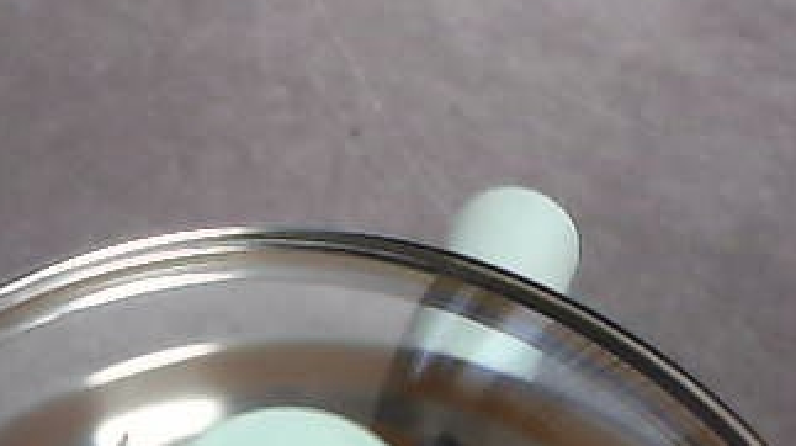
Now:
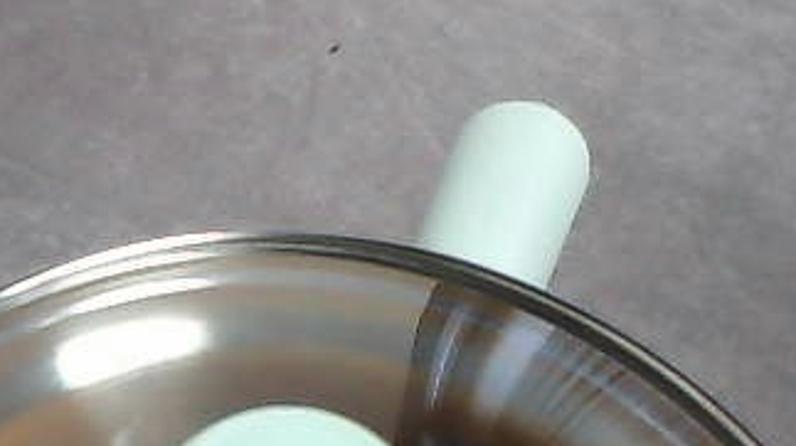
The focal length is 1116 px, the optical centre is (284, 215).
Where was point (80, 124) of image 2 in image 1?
[112, 215]
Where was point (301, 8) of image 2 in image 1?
[321, 96]
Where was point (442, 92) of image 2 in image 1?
[459, 170]
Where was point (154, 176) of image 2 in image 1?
hidden
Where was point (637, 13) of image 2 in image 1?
[646, 86]
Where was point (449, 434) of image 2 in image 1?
moved
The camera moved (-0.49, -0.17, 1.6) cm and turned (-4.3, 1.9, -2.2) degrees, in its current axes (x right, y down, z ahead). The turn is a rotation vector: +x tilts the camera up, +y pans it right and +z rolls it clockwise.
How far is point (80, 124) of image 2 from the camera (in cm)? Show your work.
In image 1: (112, 215)
Lens distortion: small
With the camera's turn undone = (112, 215) rotated by (4.3, -1.9, 2.2) degrees = (75, 123)
Disparity in x = 75 − 80 = -5 px, too small to triangulate
Depth ≈ 44.4 cm
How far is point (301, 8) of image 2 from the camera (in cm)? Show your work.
In image 1: (321, 96)
Lens distortion: small
With the camera's turn undone = (321, 96) rotated by (4.3, -1.9, 2.2) degrees = (290, 11)
Disparity in x = 290 − 301 = -11 px
Pixels from centre = 290 − 284 = 6 px
Depth = (focal length × move right − pixels from centre × move ahead) ÷ disparity = (1116 × (-0.49) − 6 × 1.6) ÷ (-11) = (-546.84 − 9.6) ÷ (-11) = -556.44 ÷ (-11) = 50.6 cm
